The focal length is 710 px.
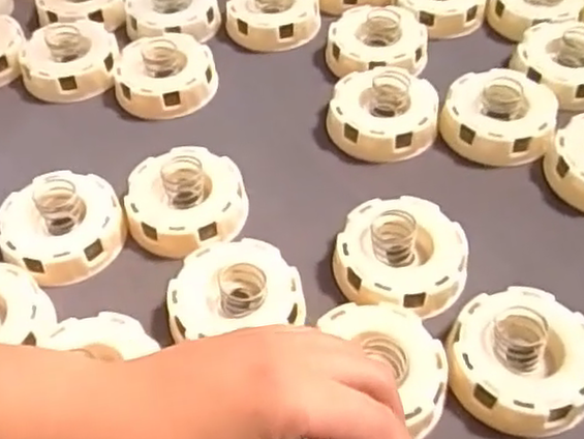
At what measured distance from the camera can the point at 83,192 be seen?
0.390 m

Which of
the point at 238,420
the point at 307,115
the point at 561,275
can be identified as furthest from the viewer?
the point at 307,115

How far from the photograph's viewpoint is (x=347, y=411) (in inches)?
9.30

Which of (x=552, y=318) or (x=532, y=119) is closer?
(x=552, y=318)

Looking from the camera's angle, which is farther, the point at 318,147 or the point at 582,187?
the point at 318,147

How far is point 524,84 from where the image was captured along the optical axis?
17.04 inches

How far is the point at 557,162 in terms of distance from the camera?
0.408 metres

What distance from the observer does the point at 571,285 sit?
0.369m

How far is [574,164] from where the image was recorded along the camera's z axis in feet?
1.298

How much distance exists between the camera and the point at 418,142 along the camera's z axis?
42.7 cm

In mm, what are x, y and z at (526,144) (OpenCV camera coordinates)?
(135, -43, 413)

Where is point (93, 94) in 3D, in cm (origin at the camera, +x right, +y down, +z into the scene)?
(-13.4, -8.4, 47.6)

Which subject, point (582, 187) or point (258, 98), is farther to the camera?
point (258, 98)

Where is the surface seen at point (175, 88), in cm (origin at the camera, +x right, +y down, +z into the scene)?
(-7.5, -8.4, 45.4)

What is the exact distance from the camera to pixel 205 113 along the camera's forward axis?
0.465m

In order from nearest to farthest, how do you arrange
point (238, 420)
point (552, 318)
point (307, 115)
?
point (238, 420)
point (552, 318)
point (307, 115)

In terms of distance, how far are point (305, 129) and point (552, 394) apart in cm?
21.8

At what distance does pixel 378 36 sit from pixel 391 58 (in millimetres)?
23

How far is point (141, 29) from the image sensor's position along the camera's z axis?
1.658 feet

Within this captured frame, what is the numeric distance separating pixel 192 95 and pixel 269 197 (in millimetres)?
97

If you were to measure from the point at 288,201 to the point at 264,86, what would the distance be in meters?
0.111

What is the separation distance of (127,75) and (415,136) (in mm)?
190
